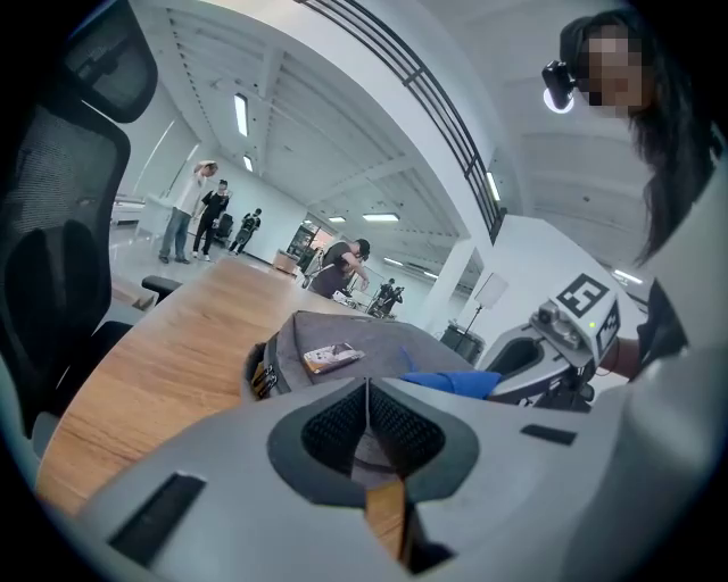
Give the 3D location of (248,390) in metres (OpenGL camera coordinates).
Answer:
(-0.124, -0.103, -0.146)

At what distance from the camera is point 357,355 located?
23.2 cm

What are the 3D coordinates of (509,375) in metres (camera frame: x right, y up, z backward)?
(0.161, -0.093, -0.149)

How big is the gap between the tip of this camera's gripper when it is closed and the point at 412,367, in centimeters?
13.6

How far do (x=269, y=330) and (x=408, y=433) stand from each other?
366mm

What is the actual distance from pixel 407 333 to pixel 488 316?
9.879 ft

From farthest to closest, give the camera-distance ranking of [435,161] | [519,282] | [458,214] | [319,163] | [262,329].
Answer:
[319,163] → [519,282] → [458,214] → [435,161] → [262,329]

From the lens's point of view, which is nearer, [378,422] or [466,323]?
[378,422]

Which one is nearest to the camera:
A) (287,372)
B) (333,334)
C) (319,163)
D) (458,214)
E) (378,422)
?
(378,422)

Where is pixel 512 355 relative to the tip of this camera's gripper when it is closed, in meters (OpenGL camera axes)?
(0.186, -0.029, -0.070)

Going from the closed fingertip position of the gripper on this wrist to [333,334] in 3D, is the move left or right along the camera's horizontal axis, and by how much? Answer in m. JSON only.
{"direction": "left", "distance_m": 0.060}

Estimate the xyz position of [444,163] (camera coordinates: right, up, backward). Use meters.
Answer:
(0.930, 1.560, -1.655)

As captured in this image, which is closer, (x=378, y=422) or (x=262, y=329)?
(x=378, y=422)

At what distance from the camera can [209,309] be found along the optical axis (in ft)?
0.898

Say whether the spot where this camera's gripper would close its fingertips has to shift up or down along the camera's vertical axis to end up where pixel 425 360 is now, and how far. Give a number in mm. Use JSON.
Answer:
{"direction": "down", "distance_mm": 54}

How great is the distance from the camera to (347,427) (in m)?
0.081

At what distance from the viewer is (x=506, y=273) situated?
8.486 feet

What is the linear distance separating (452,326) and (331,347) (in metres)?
2.476

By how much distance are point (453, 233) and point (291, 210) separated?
14.516 feet

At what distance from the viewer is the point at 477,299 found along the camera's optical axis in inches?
74.69

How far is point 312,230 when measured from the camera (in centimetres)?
468.0

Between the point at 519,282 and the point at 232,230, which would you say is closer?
the point at 519,282

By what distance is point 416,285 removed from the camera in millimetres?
4524

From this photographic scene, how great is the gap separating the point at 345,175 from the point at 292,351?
359.5 centimetres

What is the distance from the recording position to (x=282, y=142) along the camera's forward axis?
2520 mm

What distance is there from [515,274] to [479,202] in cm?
141.7

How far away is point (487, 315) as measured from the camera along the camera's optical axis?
2.568 meters
